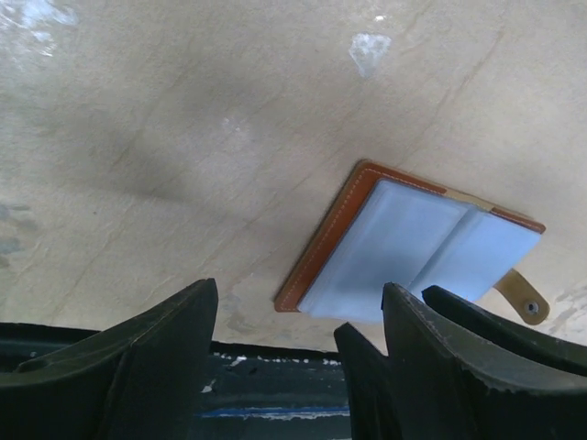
If I'm looking through this camera, how far away is point (100, 283) in cm?

18.7

Quick one: depth of point (371, 315) in cm?

25.2

Depth to point (260, 398), please. Use cm.

28.9

Can you tell how far point (0, 359) is from the camera in cm?

19.4

farther from camera: point (549, 182) or point (472, 412)?

point (549, 182)

